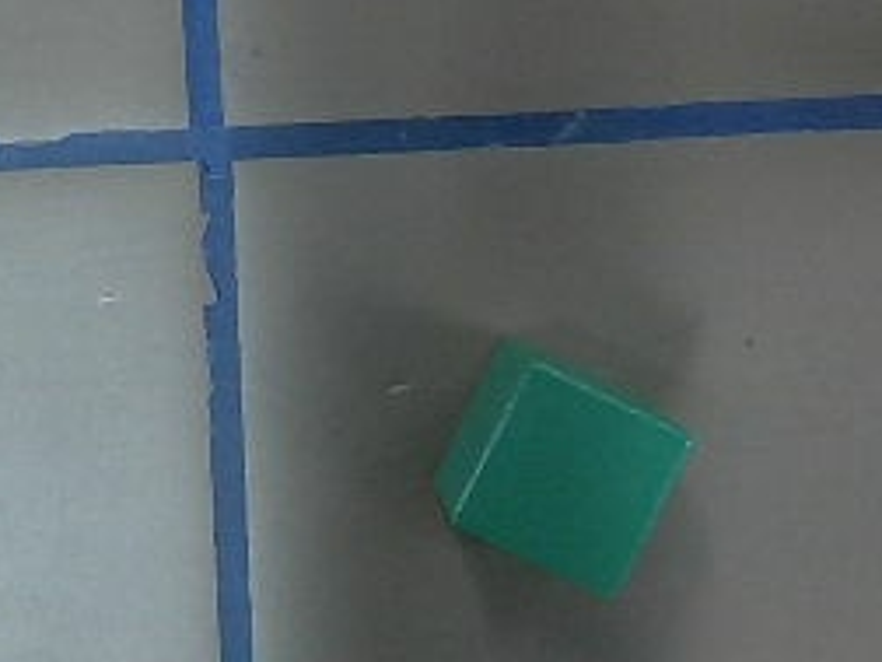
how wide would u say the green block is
6.0 cm
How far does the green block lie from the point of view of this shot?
44.2 cm
